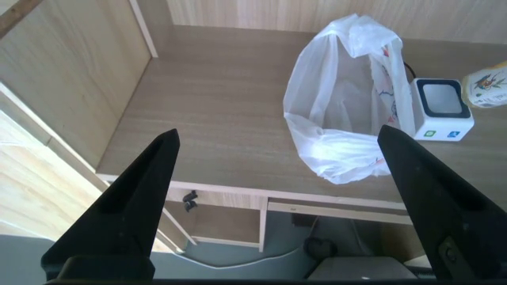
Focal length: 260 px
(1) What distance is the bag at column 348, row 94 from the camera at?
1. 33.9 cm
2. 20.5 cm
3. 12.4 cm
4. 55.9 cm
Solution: 4.
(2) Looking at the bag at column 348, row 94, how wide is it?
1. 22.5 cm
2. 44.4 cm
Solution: 1.
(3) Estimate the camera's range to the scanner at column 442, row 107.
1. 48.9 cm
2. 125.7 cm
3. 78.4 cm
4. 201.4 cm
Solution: 1.
